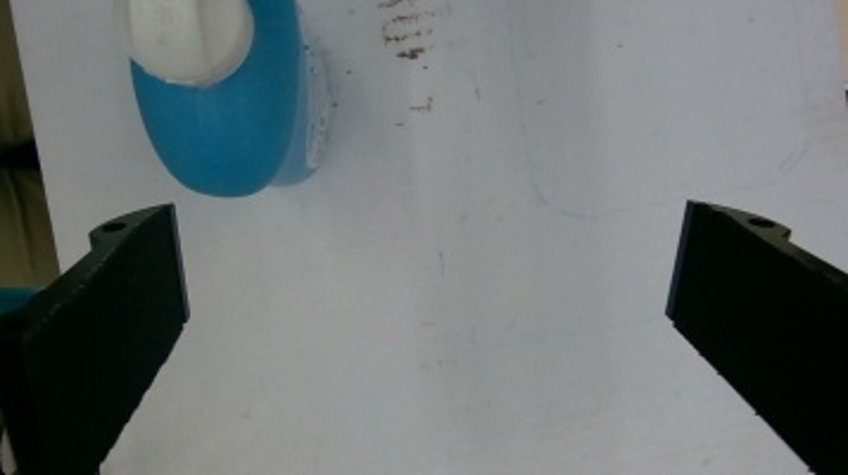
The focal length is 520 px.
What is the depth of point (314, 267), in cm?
32.4
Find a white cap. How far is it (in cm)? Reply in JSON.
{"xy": [184, 13], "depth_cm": 12.7}
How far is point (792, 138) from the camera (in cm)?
32.0
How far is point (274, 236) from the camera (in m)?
0.32
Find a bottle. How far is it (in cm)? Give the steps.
Position in the image: (229, 77)
Edge pixels: (134, 80), (305, 39)
Apparent span = sqrt((305 - 134)^2 + (80 - 39)^2) = 176 px
Physical span: about 5.4 cm
Distance from the camera = focal length * physical span / apparent span = 520 * 5.4 / 176 = 16.0 cm
